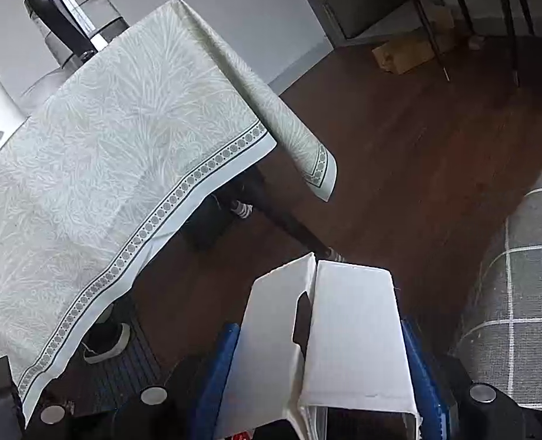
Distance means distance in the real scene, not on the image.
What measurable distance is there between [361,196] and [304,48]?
1.418m

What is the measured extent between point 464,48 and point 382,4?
1146 millimetres

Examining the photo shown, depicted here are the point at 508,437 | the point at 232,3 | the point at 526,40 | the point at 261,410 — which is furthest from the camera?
the point at 232,3

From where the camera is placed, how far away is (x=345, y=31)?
83.73 inches

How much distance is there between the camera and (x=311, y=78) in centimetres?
197.4

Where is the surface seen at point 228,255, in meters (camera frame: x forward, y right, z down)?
(1.215, -0.144, 0.119)

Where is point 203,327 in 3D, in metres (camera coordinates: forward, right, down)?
(1.045, -0.209, 0.320)

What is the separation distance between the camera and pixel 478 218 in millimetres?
768

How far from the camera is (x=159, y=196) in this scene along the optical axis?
0.527m

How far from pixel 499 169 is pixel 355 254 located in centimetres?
46.0

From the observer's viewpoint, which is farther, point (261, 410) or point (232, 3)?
point (232, 3)

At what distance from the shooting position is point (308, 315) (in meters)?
0.111

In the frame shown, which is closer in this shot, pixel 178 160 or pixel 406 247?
pixel 178 160

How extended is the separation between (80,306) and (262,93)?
44.0 centimetres

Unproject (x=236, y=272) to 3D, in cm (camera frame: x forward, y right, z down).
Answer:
(113.3, -11.1, 16.3)

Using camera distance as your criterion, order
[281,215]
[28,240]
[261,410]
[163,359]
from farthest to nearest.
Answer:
[163,359], [281,215], [28,240], [261,410]

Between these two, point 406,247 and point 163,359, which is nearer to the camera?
point 406,247

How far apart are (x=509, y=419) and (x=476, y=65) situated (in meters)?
1.539

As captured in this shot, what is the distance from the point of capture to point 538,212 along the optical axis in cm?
15.9

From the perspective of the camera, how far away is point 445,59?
1.350m

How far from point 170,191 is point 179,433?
49.4cm

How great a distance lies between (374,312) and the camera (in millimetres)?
106

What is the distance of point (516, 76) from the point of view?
0.970m
